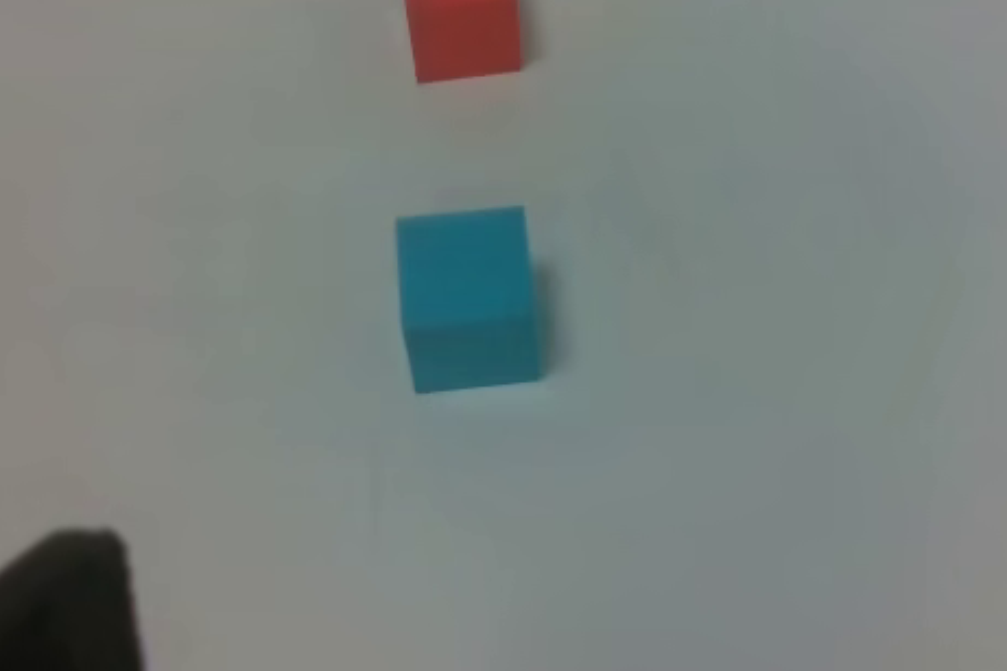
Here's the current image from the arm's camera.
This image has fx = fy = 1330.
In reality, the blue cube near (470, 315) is 40 millimetres wide.
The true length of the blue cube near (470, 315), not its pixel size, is 56 millimetres.
